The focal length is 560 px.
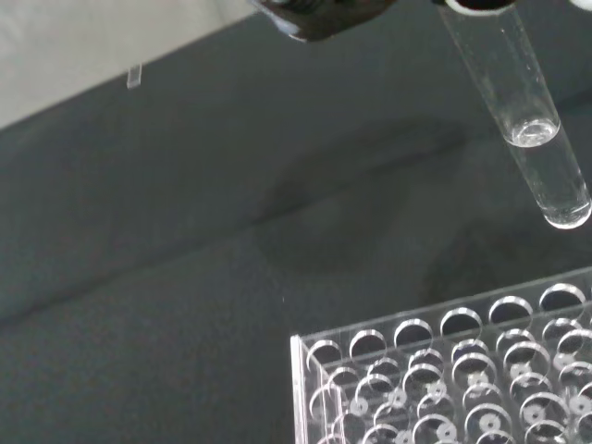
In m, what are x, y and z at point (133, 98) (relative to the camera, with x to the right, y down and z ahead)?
(-0.200, -0.151, 0.688)

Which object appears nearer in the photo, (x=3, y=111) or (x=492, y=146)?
(x=492, y=146)

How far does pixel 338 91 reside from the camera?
55.5 cm

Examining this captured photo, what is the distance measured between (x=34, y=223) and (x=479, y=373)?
1.563 ft

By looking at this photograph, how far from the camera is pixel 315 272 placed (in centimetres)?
42.9

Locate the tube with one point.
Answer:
(522, 111)

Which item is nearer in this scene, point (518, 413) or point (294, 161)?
point (518, 413)

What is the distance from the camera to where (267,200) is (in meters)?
0.50

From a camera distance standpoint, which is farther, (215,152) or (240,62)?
(240,62)

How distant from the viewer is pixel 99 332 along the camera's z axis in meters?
0.47

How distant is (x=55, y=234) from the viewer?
0.58 meters

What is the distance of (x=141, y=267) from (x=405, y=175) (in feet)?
0.80

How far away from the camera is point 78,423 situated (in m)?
0.42

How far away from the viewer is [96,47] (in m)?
0.74

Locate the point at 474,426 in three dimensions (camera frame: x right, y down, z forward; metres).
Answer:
(0.098, 0.115, 0.319)

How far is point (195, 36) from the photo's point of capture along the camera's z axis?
0.73 m

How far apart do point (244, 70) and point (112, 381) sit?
0.37 m

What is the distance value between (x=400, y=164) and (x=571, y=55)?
168mm
